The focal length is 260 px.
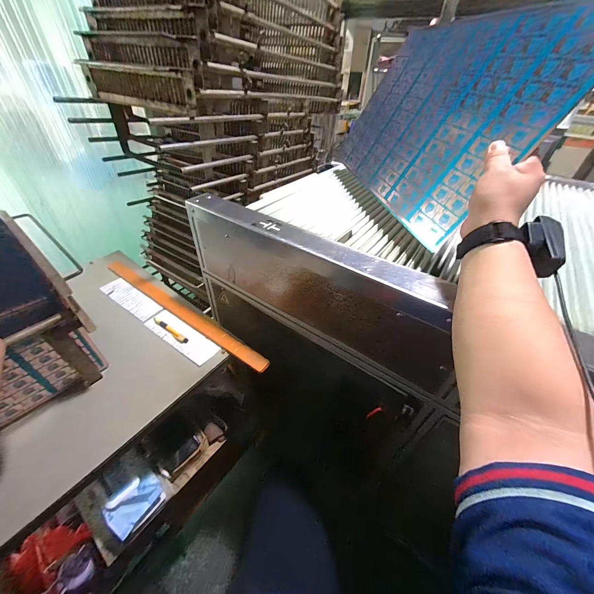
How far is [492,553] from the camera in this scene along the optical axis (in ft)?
0.557

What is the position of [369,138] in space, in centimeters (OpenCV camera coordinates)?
(17.2, -37.5, 62.1)

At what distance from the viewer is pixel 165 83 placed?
22.66 inches

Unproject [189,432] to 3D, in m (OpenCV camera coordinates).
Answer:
(-0.280, 0.352, 0.685)

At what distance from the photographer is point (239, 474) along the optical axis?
114.5 centimetres

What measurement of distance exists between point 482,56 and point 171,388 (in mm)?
924

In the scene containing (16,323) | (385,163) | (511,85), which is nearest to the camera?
(511,85)

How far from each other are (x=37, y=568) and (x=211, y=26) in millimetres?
1281

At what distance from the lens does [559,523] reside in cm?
16.4

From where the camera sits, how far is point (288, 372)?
843mm

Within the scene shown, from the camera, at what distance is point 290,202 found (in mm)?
590

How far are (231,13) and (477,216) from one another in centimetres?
67.3

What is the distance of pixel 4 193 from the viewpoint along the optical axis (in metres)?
1.091

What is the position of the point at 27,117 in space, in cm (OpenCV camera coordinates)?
(-113.1, -75.4, 110.3)

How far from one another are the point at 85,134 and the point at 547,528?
190.4 centimetres

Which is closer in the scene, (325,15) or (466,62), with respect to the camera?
(466,62)

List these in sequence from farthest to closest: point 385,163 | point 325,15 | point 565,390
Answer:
point 325,15 → point 385,163 → point 565,390

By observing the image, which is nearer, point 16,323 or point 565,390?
point 565,390

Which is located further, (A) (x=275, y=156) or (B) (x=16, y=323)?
(A) (x=275, y=156)

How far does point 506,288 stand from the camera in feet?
0.898

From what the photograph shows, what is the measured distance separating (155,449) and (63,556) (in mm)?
320

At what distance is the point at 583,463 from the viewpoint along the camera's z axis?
0.184 meters

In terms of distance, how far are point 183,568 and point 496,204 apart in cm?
140.7
